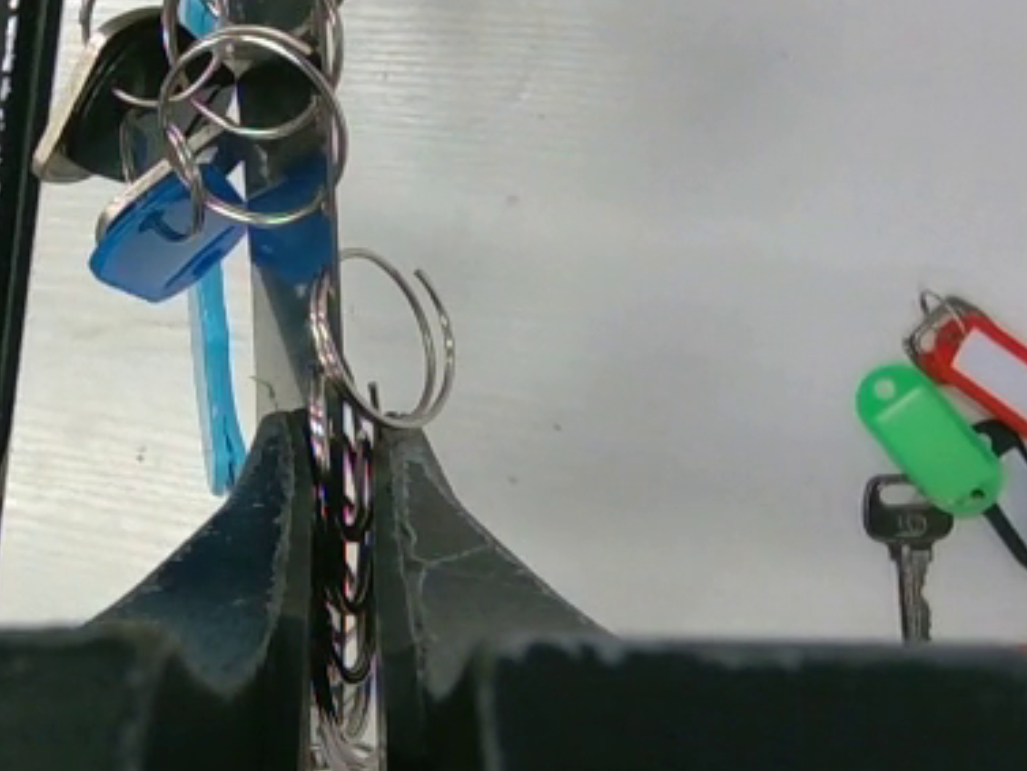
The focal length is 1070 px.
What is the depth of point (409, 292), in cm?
32.5
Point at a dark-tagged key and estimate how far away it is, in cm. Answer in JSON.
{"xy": [900, 521], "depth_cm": 30.8}
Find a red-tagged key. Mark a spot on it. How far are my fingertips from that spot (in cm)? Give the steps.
Where the fingertips would meet: pixel (351, 434), depth: about 14.9 cm
Red-tagged key: pixel (960, 350), depth: about 30.3 cm
Forward = object depth - fingertip depth = 30.3 - 14.9 = 15.4 cm
Right of the fingertips: about 17.3 cm
Down from the fingertips: about -0.6 cm
Distance = sqrt(forward^2 + right^2 + down^2) = sqrt(15.4^2 + 17.3^2 + (-0.6)^2) = 23.2 cm
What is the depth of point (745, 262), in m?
0.32
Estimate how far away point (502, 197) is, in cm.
32.5
